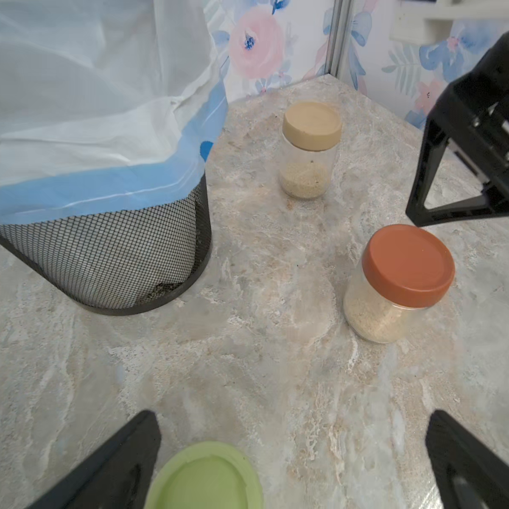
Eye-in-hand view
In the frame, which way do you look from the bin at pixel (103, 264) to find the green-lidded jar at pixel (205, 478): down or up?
Down
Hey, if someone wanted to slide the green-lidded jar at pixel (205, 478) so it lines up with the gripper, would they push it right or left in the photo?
Right
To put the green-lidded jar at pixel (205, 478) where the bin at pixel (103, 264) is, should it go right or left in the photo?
Left
